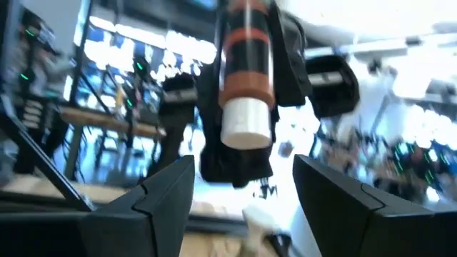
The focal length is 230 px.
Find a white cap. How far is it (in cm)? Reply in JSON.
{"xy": [245, 133], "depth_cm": 12.0}
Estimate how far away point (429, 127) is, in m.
3.707
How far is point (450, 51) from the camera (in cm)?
353.2
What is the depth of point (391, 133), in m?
3.828
